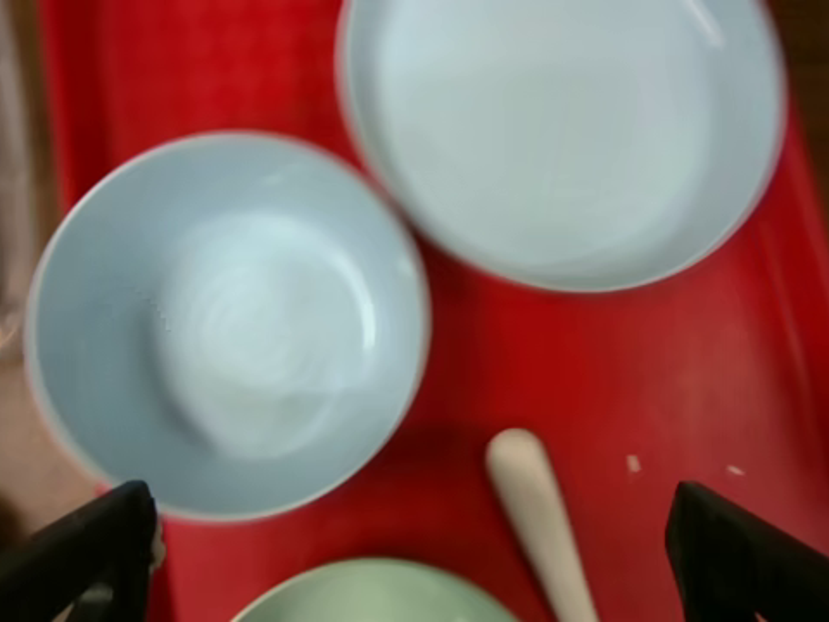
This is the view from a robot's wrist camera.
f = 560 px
Is the red serving tray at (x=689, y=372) less than 8.6 cm from the gripper's fingertips?
nope

